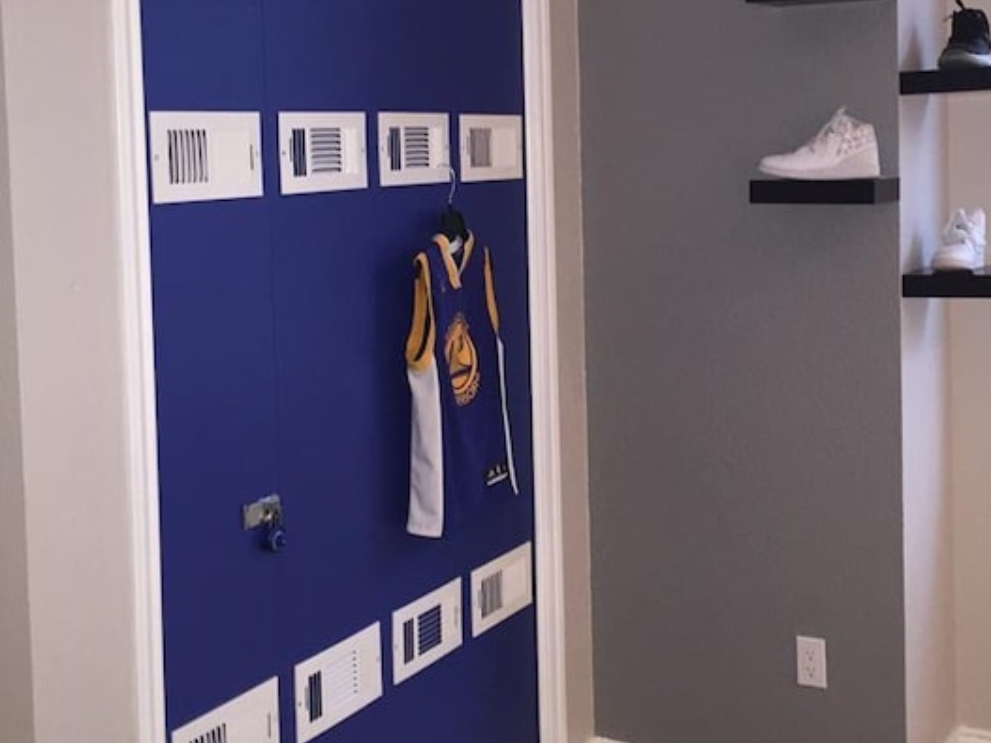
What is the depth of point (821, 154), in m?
2.91
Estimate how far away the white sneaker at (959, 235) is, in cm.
305.3
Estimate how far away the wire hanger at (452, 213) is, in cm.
284.4
